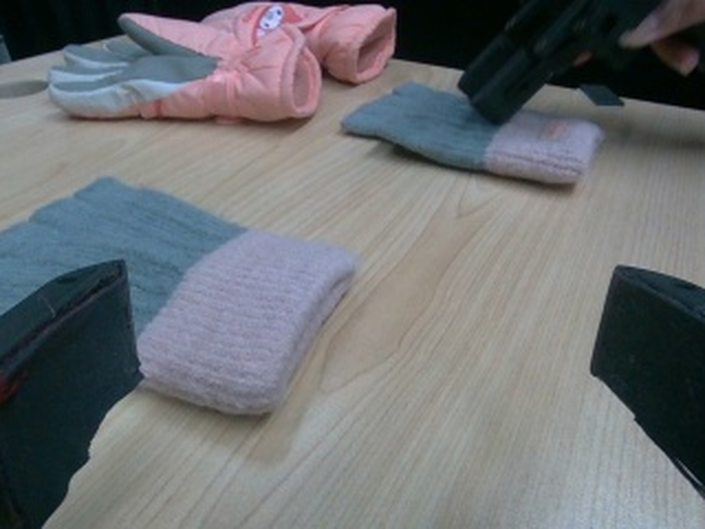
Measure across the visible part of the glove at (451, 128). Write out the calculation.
True size ≈ 15.3 cm
Edge pixels: (359, 108), (591, 160)
Size in pixels = sqrt((591 - 359)^2 + (160 - 108)^2) = 238 px
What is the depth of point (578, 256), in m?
0.215
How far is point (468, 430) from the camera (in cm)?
14.5
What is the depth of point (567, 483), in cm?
13.2
